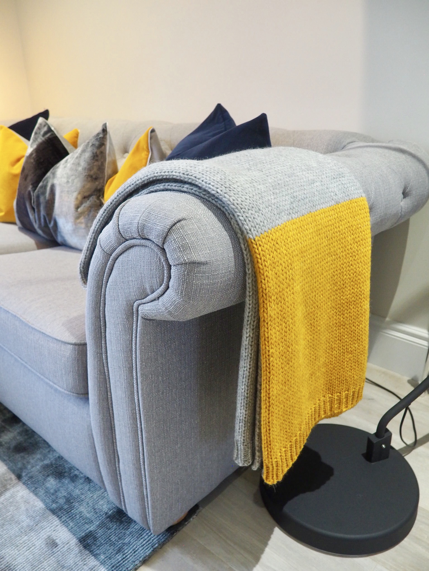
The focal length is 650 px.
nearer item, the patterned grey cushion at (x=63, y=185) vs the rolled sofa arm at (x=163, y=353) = The rolled sofa arm.
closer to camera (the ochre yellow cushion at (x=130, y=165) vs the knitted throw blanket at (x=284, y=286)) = The knitted throw blanket.
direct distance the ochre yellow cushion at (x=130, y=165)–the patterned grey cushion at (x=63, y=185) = 27 centimetres.
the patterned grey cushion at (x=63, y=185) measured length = 42 centimetres.
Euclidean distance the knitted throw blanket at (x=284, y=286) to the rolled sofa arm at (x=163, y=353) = 31 centimetres.
